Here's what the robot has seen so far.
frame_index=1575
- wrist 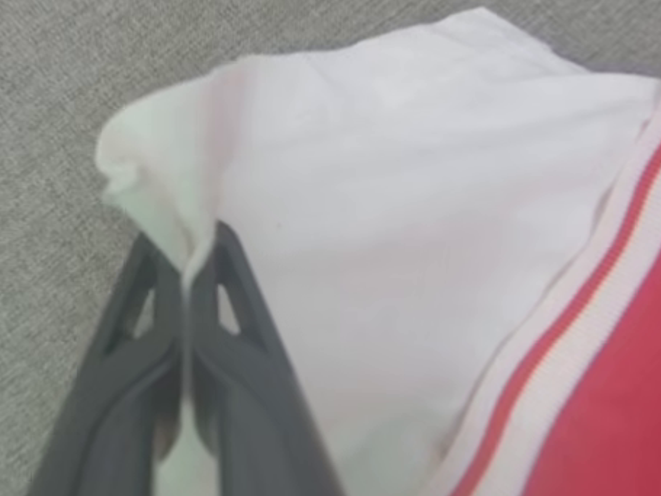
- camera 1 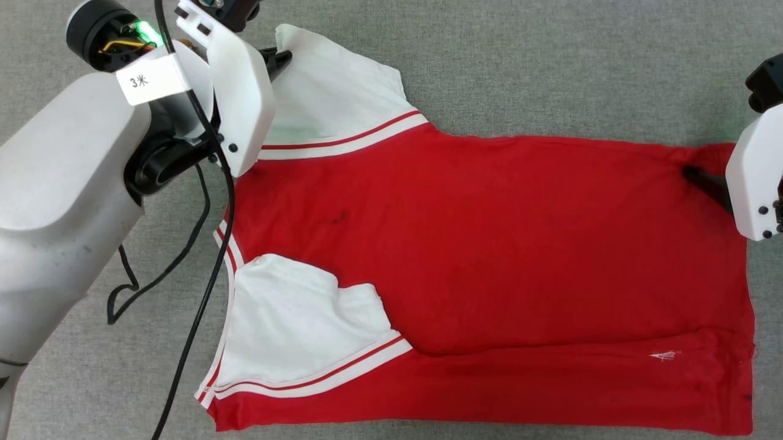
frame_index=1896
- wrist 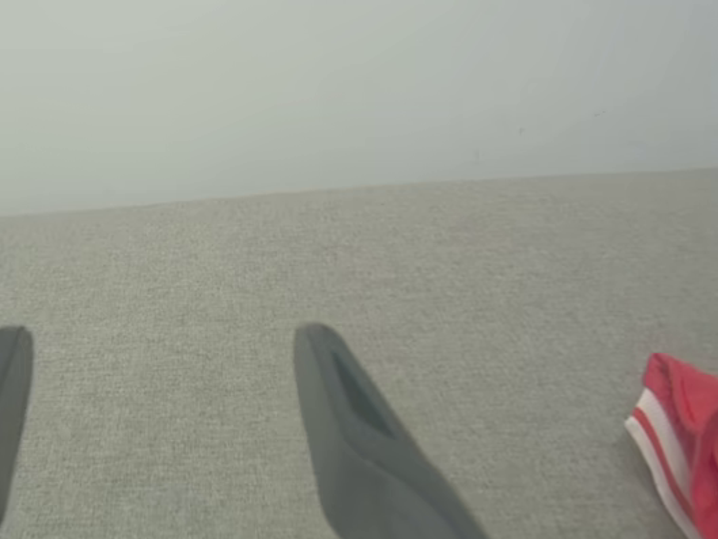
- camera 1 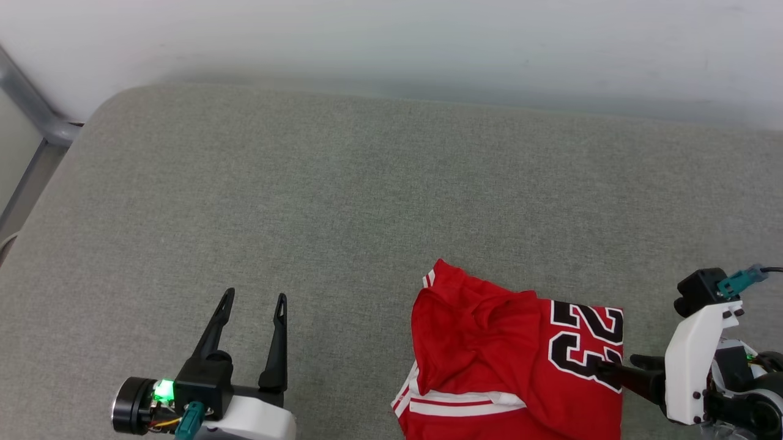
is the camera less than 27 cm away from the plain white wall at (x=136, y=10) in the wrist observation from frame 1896 No.
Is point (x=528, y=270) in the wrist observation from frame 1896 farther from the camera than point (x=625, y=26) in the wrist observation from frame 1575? Yes.
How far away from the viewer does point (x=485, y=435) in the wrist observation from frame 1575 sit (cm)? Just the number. 16.2
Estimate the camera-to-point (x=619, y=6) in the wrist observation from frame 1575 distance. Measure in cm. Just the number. 18.7
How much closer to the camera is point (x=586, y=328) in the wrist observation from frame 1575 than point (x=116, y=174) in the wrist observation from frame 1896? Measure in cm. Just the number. 46.6
